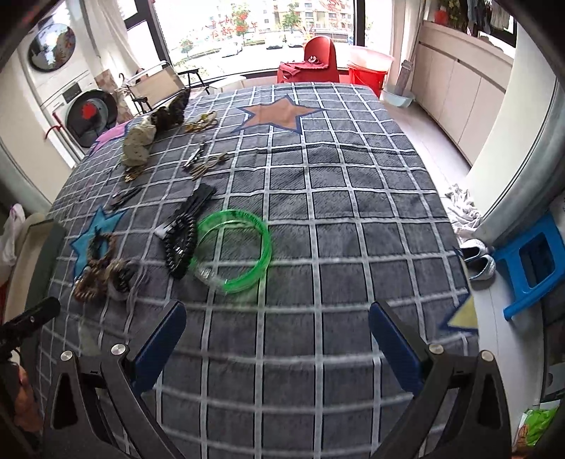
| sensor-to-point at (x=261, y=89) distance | 15.0 inches |
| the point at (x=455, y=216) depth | 31.7 inches |
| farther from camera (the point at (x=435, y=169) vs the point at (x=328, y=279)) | the point at (x=435, y=169) |
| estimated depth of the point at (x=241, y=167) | 9.6 inches |
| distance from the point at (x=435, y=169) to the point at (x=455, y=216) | 13.7 inches |
